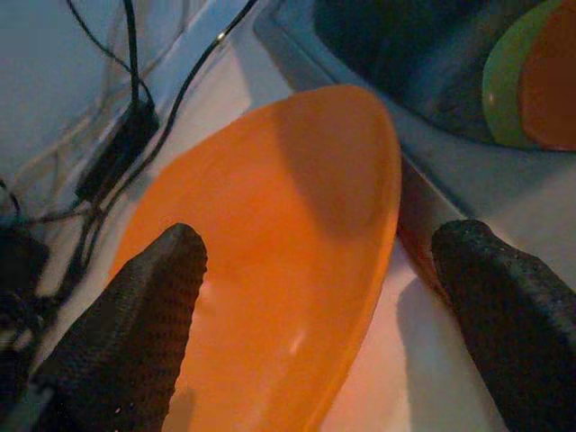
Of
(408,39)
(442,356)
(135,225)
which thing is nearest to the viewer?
(442,356)

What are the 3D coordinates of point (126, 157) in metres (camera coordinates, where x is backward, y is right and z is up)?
(-0.420, -0.190, 0.072)

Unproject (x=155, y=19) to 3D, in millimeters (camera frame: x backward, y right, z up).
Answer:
(-397, -149, 220)

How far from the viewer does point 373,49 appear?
331 mm

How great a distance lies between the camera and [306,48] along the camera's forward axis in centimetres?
26.2

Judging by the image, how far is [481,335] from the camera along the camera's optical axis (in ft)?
0.256

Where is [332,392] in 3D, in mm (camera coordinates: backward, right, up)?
(-92, 10, -44)

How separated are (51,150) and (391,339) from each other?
0.487m

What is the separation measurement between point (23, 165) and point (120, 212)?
18.9 centimetres

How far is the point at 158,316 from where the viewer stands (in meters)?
0.072

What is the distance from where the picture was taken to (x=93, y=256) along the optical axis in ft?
1.213

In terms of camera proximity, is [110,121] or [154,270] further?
[110,121]

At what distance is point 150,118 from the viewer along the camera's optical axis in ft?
1.376

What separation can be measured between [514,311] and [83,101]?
1.582 ft

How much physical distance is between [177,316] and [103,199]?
1.300 feet

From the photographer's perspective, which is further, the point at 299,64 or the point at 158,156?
the point at 158,156

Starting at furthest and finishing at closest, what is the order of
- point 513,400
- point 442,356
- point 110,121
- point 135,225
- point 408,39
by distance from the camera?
point 110,121, point 408,39, point 135,225, point 442,356, point 513,400

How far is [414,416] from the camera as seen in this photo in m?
0.099

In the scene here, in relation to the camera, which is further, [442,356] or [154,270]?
[442,356]

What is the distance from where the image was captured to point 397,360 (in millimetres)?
109

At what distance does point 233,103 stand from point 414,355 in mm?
256

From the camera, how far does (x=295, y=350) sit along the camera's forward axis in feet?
0.395

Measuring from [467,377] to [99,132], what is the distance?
0.477m
